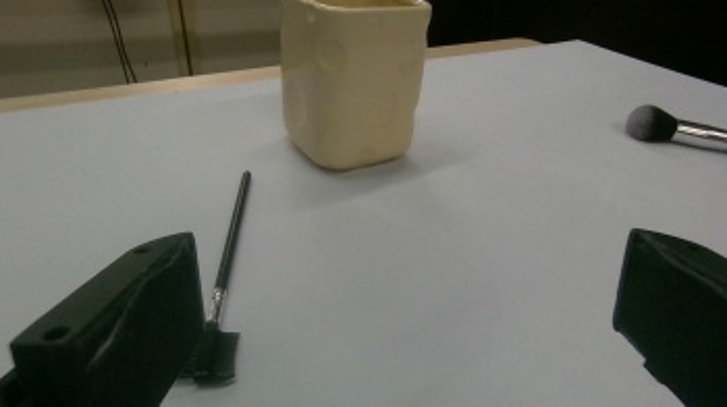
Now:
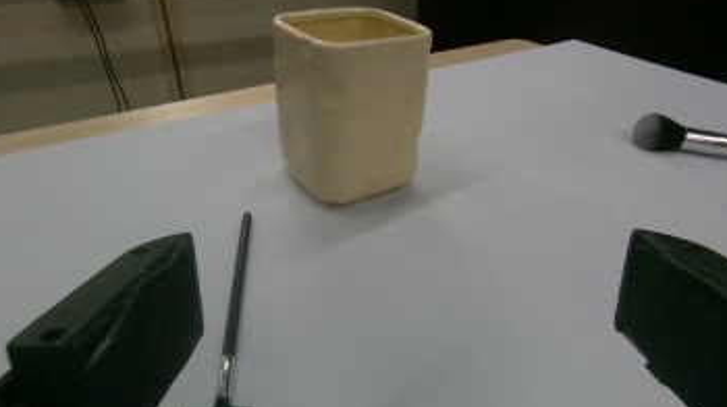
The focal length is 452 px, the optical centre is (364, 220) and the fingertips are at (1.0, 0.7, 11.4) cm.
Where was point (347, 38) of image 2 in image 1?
[350, 5]
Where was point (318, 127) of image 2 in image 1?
[319, 91]
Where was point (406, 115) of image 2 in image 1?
[403, 84]
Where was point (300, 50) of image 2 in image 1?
[305, 15]
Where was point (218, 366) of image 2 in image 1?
[210, 297]
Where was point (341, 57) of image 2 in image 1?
[343, 21]
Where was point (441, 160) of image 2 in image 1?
[438, 138]
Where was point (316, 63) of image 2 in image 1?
[320, 27]
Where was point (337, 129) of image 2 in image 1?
[336, 93]
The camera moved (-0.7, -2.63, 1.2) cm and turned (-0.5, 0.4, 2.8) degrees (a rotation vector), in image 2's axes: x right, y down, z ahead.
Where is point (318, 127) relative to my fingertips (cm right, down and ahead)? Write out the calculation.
Same point in image 1: (319, 91)
Lens distortion: small
With the camera's turn undone = (319, 91) rotated by (0.5, -0.4, -2.8) degrees = (309, 89)
Parallax in y = 89 - 127 = -38 px
Pixels from centre = 89 - 220 = -131 px
Depth = (focal length * move down - pixels from centre * move ahead) / parallax = (452 * (-2.63) - (-131) * 1.2) / (-38) = (-1188.76 - (-157.2)) / (-38) = -1031.56 / (-38) = 27.1 cm
Right of the camera = (x - centre x) * depth / focal length = (318 - 364) * 27.1 / 452 = -2.8 cm
Down from the camera = (y - centre y) * depth / focal length = (127 - 220) * 27.1 / 452 = -5.6 cm
Offset = (right, down, depth) - fingertips = (-2.8, -5.6, 27.1) - (1.0, 0.7, 11.4) = (-3.8, -6.3, 15.7) cm
Would closing now pinch that exact spot? no
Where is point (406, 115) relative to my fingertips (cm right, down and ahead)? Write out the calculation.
Same point in image 1: (403, 84)
Lens distortion: small
With the camera's turn undone = (403, 84) rotated by (0.5, -0.4, -2.8) degrees = (393, 78)
Parallax in y = 78 - 115 = -37 px
Pixels from centre = 78 - 220 = -142 px
Depth = (focal length * move down - pixels from centre * move ahead) / parallax = (452 * (-2.63) - (-142) * 1.2) / (-37) = (-1188.76 - (-170.4)) / (-37) = -1018.36 / (-37) = 27.5 cm
Right of the camera = (x - centre x) * depth / focal length = (406 - 364) * 27.5 / 452 = 2.6 cm
Down from the camera = (y - centre y) * depth / focal length = (115 - 220) * 27.5 / 452 = -6.4 cm
Offset = (right, down, depth) - fingertips = (2.6, -6.4, 27.5) - (1.0, 0.7, 11.4) = (1.6, -7.1, 16.1) cm
Would closing now pinch that exact spot? no
